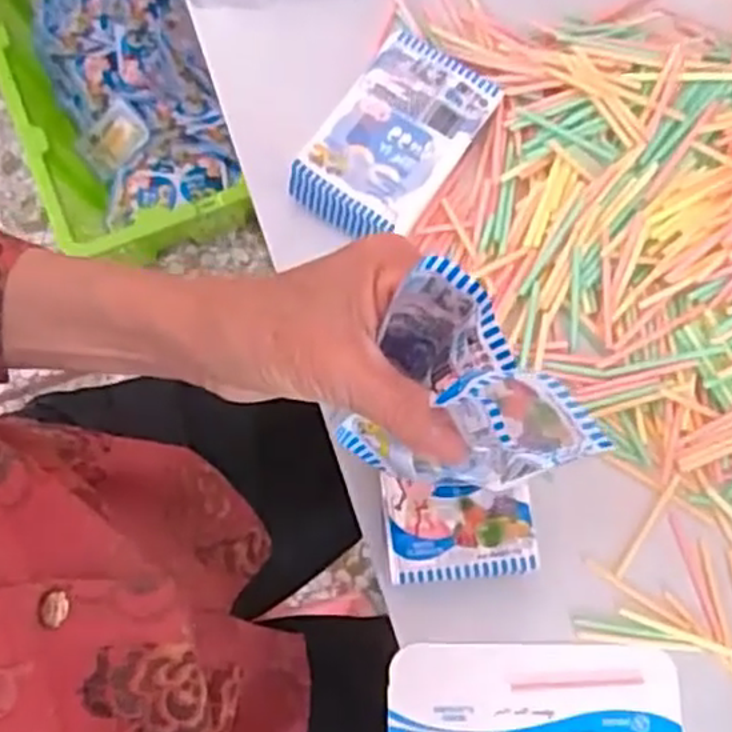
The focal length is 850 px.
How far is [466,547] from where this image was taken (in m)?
0.394

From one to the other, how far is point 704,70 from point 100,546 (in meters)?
0.385

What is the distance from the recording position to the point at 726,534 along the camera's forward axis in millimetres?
414

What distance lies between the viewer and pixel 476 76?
0.463m

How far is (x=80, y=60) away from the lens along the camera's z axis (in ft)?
3.601

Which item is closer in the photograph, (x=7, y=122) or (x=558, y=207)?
(x=558, y=207)

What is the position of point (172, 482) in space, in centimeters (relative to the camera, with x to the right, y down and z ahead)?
(-11.7, 7.1, 51.2)

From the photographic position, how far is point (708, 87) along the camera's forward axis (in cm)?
44.9

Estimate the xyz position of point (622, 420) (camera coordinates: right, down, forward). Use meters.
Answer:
(0.129, 0.028, 0.425)

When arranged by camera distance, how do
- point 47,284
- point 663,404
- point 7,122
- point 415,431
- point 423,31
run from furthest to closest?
1. point 7,122
2. point 423,31
3. point 663,404
4. point 47,284
5. point 415,431

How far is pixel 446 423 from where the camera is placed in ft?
0.982

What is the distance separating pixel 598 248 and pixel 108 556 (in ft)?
0.920

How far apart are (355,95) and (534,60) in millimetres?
99

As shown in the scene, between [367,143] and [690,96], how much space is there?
0.558ft

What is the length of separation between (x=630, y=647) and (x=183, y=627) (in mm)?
212

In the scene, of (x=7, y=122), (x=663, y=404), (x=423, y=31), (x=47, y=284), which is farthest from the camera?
(x=7, y=122)

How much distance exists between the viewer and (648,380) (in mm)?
423

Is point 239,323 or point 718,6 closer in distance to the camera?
point 239,323

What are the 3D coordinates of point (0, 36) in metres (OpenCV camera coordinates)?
(-0.445, -0.401, 1.050)

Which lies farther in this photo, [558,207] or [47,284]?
[558,207]

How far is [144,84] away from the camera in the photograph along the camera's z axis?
1.104 m

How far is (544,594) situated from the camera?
0.413 meters

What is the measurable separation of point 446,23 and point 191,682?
0.372 meters
